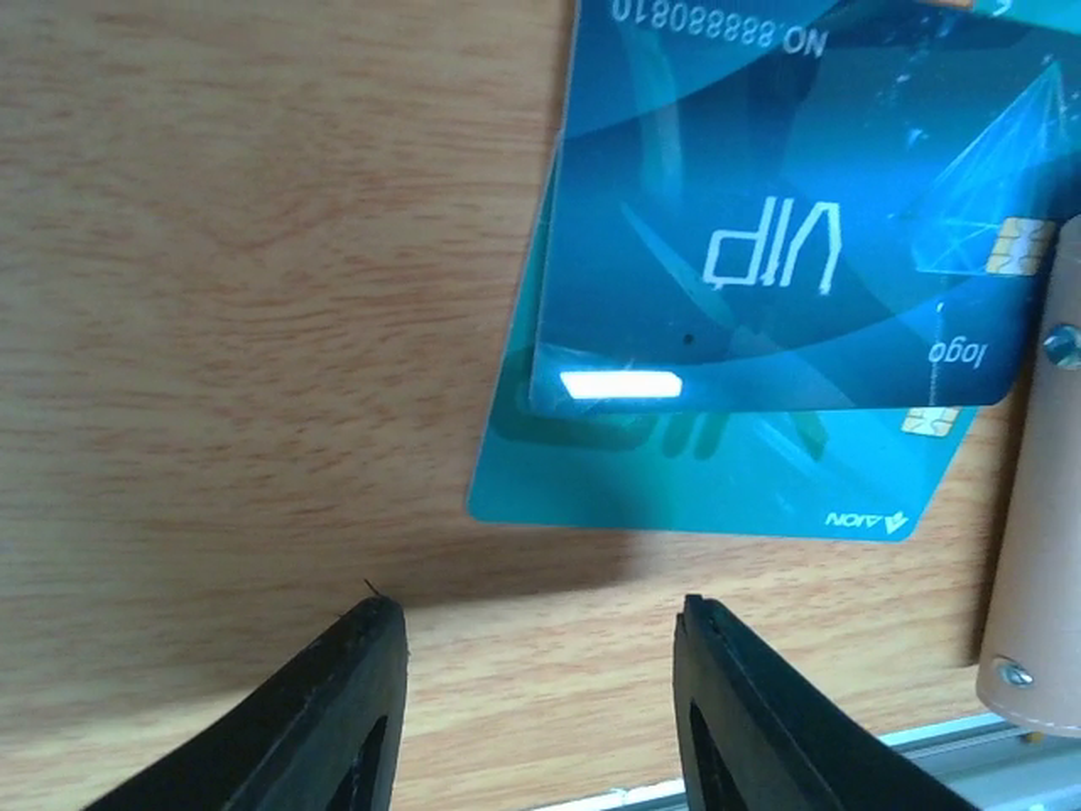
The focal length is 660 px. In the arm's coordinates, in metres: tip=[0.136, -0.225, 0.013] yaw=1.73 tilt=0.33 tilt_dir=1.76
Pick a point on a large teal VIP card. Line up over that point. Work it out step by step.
Large teal VIP card: pixel (804, 473)
Where the gripper would land: (524, 600)
Gap right in the picture ≈ 0.048 m
Gap up in the picture ≈ 0.015 m
Picture right, in the arm's axes = (cos(yaw), sin(yaw)) = (cos(1.73), sin(1.73)) = (-0.159, 0.987)
Picture up, in the arm's axes = (-sin(yaw), cos(yaw)) = (-0.987, -0.159)
Move = gap right * picture right + gap up * picture up = 0.048 * (-0.159, 0.987) + 0.015 * (-0.987, -0.159) = (-0.022, 0.045) m
Goal = tip + move = (0.136, -0.225) + (-0.022, 0.045) = (0.114, -0.180) m
Length of the move = sqrt((-0.022)^2 + 0.045^2) = 0.050 m
Lined up already (within 0.02 m)? 0.050 >= 0.02, so no
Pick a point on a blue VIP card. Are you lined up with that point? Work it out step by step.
Blue VIP card: pixel (813, 195)
Where the gripper would land: (524, 600)
Gap right in the picture ≈ 0.039 m
Gap up in the picture ≈ 0.059 m
Picture right, in the arm's axes = (cos(yaw), sin(yaw)) = (cos(1.73), sin(1.73)) = (-0.159, 0.987)
Picture up, in the arm's axes = (-sin(yaw), cos(yaw)) = (-0.987, -0.159)
Move = gap right * picture right + gap up * picture up = 0.039 * (-0.159, 0.987) + 0.059 * (-0.987, -0.159) = (-0.064, 0.029) m
Goal = tip + move = (0.136, -0.225) + (-0.064, 0.029) = (0.072, -0.196) m
Length of the move = sqrt((-0.064)^2 + 0.029^2) = 0.070 m
Lined up (within 0.02 m)? 0.070 >= 0.02, so no
